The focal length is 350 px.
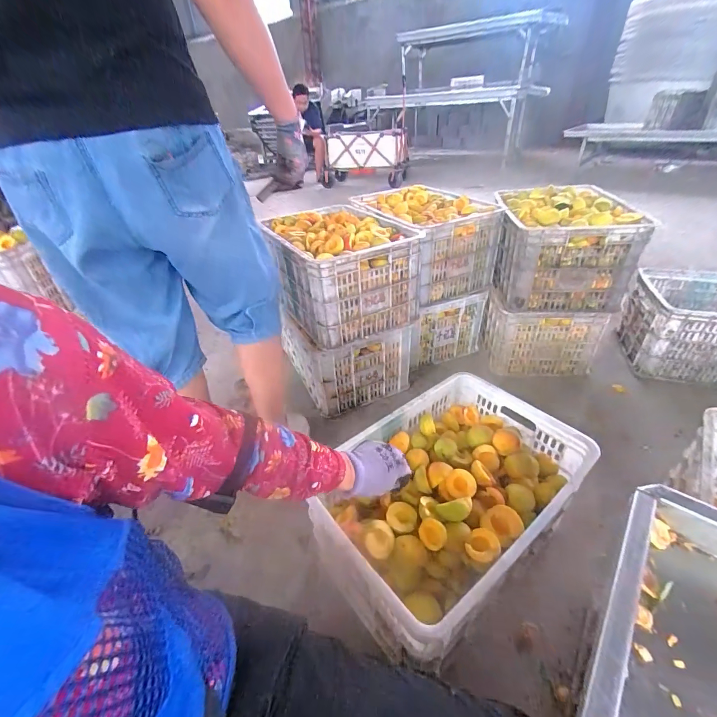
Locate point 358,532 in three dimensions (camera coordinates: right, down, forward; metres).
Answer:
(0.001, 0.316, 0.638)

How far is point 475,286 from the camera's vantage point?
125.2 cm

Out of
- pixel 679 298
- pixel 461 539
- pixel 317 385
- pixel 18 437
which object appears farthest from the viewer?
pixel 679 298

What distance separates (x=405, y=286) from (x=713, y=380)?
1.151m

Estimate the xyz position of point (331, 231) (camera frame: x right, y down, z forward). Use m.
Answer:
(-0.084, -0.399, 1.107)

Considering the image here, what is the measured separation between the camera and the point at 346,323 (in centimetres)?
101.5

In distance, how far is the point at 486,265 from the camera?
1.217 meters

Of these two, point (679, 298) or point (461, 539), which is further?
point (679, 298)

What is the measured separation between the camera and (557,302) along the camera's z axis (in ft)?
3.650

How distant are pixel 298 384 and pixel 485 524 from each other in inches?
30.88

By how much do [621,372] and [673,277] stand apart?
1.489 feet

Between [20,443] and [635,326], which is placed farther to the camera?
[635,326]

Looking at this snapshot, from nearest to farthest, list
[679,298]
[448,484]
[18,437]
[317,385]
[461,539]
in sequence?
1. [18,437]
2. [461,539]
3. [448,484]
4. [317,385]
5. [679,298]

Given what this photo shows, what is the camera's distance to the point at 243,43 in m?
0.728

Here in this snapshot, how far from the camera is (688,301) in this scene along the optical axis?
138.8cm

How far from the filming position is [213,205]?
0.674 metres

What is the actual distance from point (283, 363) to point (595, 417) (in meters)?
1.126

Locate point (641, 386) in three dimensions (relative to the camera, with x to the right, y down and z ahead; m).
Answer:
(1.053, 0.105, 1.310)

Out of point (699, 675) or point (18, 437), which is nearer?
point (18, 437)

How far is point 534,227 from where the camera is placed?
1.012 meters

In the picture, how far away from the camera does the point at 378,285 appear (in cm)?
98.3

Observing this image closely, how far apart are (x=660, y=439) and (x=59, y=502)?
1454 mm

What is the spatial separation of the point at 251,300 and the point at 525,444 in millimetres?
752
